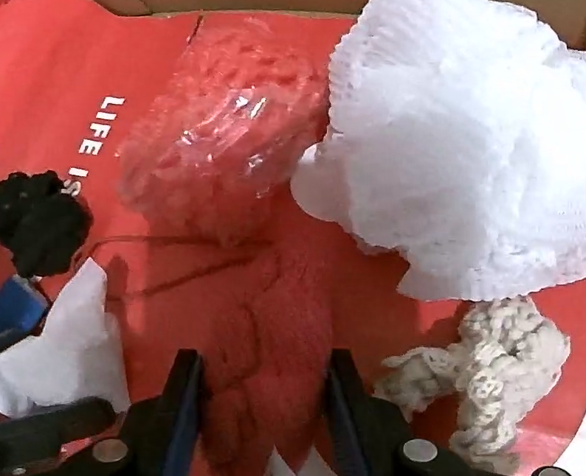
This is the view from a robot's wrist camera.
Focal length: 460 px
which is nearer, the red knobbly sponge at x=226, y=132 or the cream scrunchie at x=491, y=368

The cream scrunchie sits closer.

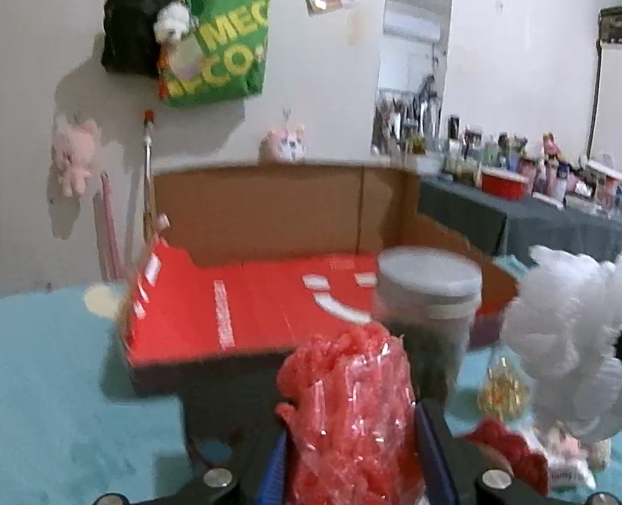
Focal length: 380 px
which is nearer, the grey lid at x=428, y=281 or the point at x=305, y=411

The point at x=305, y=411 sits closer.

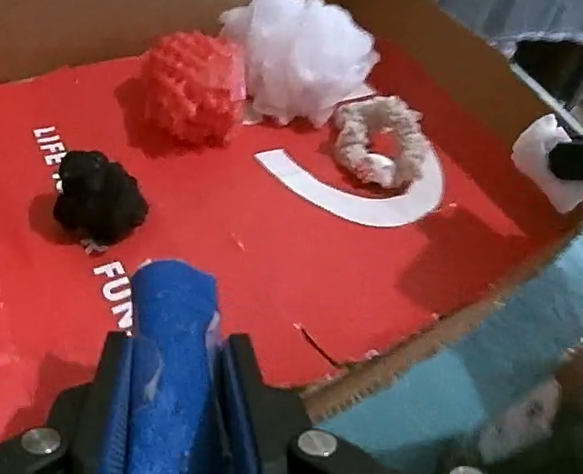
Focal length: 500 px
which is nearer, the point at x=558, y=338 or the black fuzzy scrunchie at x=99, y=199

The black fuzzy scrunchie at x=99, y=199 sits closer.

